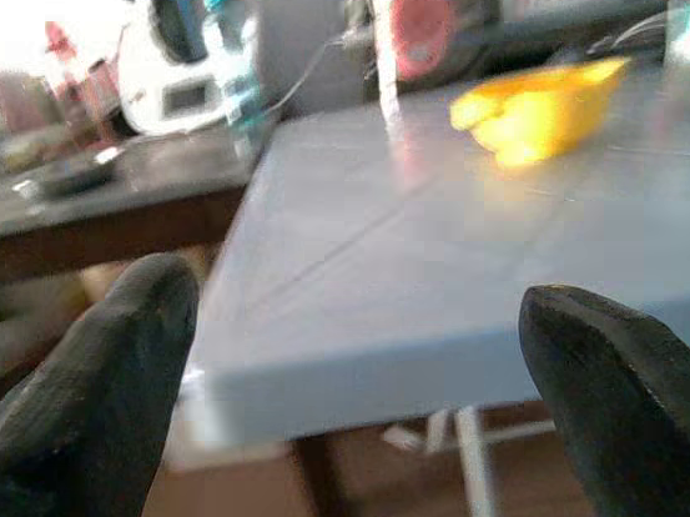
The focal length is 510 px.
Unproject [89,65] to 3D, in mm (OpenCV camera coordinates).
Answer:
(-574, -433, 1106)

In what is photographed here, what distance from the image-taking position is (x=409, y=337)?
0.225 m

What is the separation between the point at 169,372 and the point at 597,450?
70 millimetres

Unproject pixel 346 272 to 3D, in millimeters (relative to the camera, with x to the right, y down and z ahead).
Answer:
(0, 8, 280)

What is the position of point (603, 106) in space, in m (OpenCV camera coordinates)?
(0.207, -0.122, 0.410)

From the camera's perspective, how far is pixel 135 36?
1060 mm

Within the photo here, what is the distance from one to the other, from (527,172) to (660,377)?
0.345m

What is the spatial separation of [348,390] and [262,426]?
0.046 metres

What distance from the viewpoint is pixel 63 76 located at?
108.5 cm

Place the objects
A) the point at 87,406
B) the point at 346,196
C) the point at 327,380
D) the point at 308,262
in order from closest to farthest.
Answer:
the point at 87,406
the point at 327,380
the point at 308,262
the point at 346,196

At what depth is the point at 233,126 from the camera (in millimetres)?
928

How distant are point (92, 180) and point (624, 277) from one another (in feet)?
2.339

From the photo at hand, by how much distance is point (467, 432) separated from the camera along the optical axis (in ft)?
2.370

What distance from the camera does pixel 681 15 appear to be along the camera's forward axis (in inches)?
17.95

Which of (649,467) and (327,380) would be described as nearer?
(649,467)

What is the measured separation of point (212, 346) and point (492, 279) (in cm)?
13.6

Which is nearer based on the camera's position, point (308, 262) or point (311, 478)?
point (308, 262)

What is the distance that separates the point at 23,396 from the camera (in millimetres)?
59

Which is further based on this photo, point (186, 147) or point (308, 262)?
point (186, 147)

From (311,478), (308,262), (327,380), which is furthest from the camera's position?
(311,478)

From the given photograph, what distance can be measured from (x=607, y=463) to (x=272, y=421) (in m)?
0.185

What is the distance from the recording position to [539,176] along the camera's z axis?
37.7 centimetres

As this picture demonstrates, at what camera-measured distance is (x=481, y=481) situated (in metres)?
0.716
